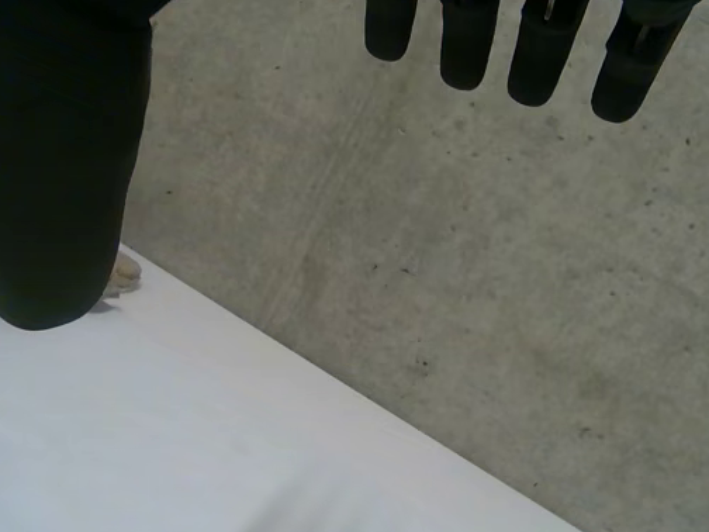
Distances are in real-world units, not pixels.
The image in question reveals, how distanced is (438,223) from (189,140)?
1.187ft

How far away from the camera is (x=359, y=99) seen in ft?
2.275

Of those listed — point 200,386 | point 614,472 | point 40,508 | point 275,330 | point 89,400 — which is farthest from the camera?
point 275,330

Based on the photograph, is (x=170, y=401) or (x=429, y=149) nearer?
(x=170, y=401)

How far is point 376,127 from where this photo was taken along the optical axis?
27.13 inches

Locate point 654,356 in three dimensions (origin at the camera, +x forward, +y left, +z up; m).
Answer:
(0.613, -0.339, -0.102)

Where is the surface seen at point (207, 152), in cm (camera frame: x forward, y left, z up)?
(75.9, 19.9, 15.4)

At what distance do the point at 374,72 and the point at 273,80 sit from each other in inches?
5.36

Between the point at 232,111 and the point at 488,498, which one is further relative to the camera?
the point at 232,111

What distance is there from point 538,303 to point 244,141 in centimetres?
43.0

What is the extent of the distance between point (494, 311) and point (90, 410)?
1.449ft

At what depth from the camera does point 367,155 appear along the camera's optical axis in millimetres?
695

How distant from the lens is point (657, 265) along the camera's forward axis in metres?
0.606

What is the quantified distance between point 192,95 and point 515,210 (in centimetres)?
45.8

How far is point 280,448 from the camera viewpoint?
503 mm

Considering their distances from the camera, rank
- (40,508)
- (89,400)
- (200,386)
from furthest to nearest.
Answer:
(200,386), (89,400), (40,508)

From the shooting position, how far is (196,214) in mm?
771

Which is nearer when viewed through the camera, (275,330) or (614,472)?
(614,472)

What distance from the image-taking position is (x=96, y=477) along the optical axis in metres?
0.368

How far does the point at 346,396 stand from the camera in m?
0.687

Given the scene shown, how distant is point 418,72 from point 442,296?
273mm

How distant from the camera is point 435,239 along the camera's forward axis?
0.677 m

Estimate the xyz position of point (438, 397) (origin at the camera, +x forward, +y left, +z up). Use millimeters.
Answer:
(689, -105, -164)
